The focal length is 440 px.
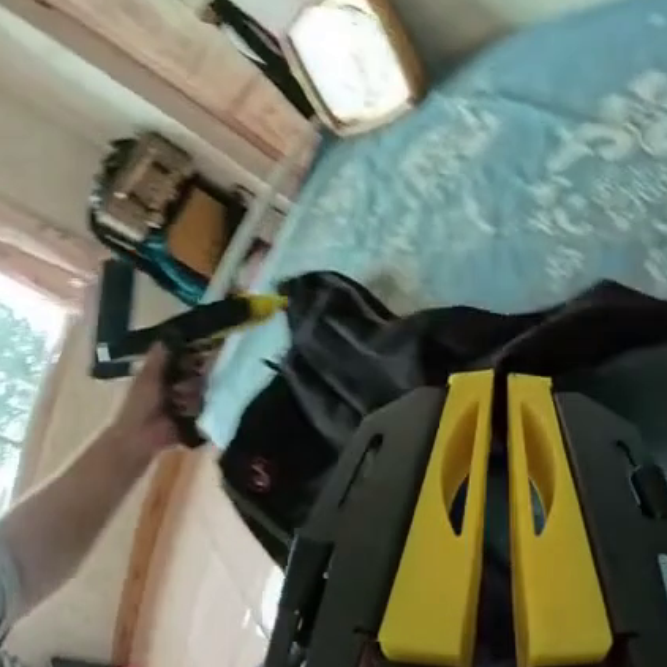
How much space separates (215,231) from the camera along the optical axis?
267.2 cm

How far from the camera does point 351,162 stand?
1143mm

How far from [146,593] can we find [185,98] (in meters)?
3.334

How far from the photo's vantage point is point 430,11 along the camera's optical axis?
0.901 metres

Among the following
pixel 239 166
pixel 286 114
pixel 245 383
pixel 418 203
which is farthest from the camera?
pixel 239 166

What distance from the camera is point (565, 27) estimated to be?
66.4 cm

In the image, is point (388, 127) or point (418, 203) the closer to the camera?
point (418, 203)

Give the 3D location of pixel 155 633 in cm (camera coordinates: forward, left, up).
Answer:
(273.5, 144.7, -200.9)

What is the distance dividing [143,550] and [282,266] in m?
3.025

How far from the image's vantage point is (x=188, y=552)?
2644mm

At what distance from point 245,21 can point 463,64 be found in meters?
0.768

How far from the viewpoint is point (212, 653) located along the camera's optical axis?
1.990m

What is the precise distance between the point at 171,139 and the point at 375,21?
177.8 cm

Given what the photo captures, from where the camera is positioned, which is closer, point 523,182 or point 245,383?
point 523,182

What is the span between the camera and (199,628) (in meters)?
2.190

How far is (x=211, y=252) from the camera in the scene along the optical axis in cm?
264.7

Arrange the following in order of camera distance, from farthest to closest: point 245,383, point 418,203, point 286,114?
1. point 286,114
2. point 245,383
3. point 418,203

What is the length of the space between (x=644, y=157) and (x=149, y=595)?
3.877 metres

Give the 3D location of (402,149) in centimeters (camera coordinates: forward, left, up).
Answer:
(93.1, -12.8, 40.1)

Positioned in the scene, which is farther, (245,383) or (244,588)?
(244,588)

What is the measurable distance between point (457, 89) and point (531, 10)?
23.8 cm

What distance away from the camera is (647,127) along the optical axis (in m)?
0.414

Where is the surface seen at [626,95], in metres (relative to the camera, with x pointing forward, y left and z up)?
(0.463, -0.359, 0.340)
